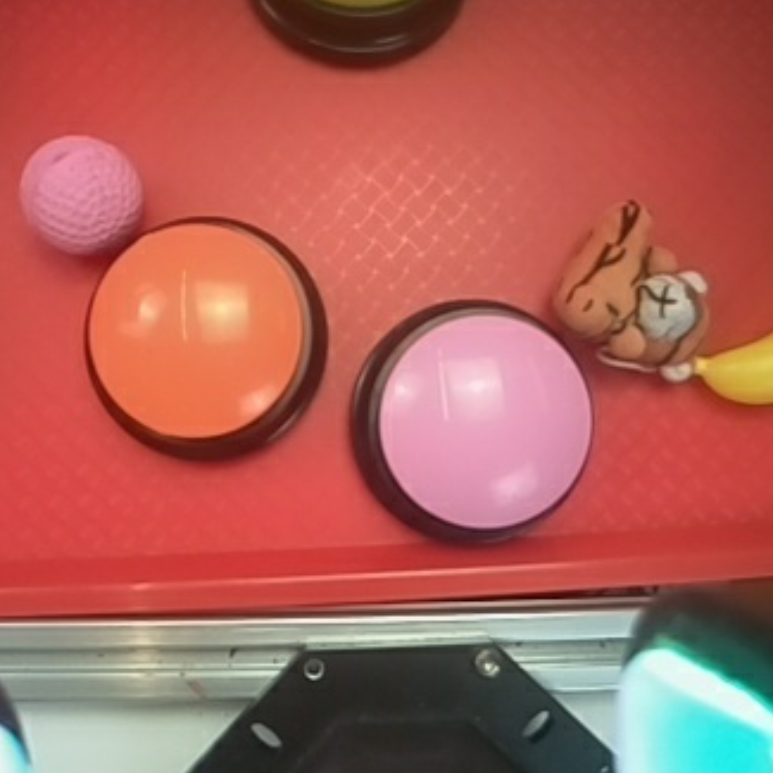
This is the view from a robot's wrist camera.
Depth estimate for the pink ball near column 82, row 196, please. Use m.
0.256

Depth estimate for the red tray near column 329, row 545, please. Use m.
0.286

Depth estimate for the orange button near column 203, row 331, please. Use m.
0.259

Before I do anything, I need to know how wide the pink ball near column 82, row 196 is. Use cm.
4.1

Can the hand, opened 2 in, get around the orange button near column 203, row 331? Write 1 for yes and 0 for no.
0

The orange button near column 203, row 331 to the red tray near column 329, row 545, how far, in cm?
8.9

